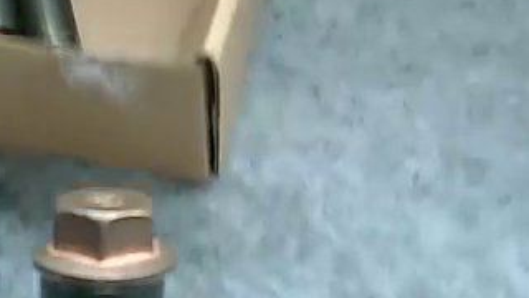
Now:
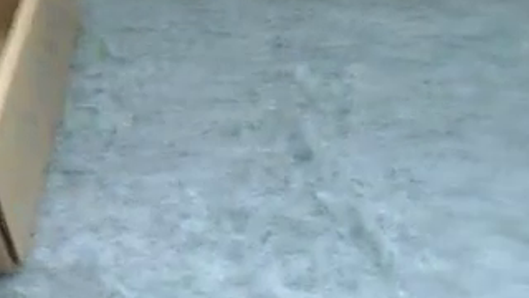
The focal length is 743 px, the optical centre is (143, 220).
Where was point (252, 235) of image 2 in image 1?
[488, 195]
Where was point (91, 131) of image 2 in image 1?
[306, 18]
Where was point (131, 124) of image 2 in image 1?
[355, 18]
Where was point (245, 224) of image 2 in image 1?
[482, 178]
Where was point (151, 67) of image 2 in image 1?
out of view
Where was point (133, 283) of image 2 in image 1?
[343, 226]
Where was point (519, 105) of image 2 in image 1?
out of view
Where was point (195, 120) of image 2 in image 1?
[437, 26]
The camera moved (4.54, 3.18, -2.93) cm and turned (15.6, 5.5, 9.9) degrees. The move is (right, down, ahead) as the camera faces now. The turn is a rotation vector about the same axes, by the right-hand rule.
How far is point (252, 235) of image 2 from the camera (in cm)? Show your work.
Same point in image 1: (488, 195)
Lens distortion: small
With the camera's turn undone = (488, 195) rotated by (-15.6, -5.5, -9.9) degrees = (418, 344)
Disparity in x = 418 - 252 = 166 px
Pixels from centre = 418 - 143 = 275 px
Depth = (focal length · move right - pixels from centre · move ahead) / disparity = (743 · 4.54 - 275 · (-2.93)) / 166 = (3373.22 - (-805.75)) / 166 = 4178.97 / 166 = 25.2 cm
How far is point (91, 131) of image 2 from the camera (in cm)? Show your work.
Same point in image 1: (306, 18)
Lens distortion: small
With the camera's turn undone = (306, 18) rotated by (-15.6, -5.5, -9.9) degrees = (210, 208)
Disparity in x = 210 - 91 = 119 px
Pixels from centre = 210 - 143 = 67 px
Depth = (focal length · move right - pixels from centre · move ahead) / disparity = (743 · 4.54 - 67 · (-2.93)) / 119 = (3373.22 - (-196.31)) / 119 = 3569.53 / 119 = 30.0 cm
